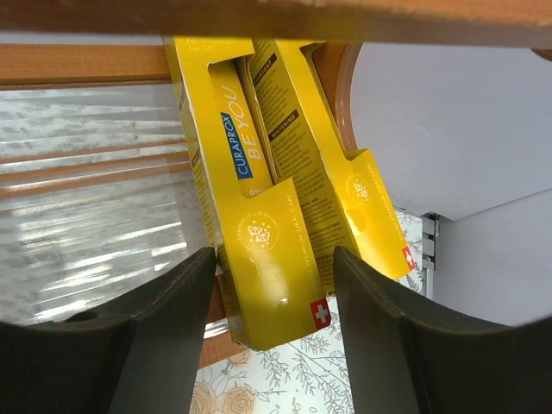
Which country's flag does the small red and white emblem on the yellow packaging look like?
It looks like the flag of Switzerland, a white cross on red.

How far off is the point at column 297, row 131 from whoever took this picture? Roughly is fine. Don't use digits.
Fifteen centimetres.

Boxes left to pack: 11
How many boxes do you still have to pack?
I still have 11 boxes to pack.

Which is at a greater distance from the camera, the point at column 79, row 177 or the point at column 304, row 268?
The point at column 79, row 177.

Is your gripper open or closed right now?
My gripper is open.

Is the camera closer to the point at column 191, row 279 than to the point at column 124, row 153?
Yes.

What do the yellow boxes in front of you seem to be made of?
Thin printed cardboard

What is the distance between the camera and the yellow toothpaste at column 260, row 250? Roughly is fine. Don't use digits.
Thirteen centimetres.

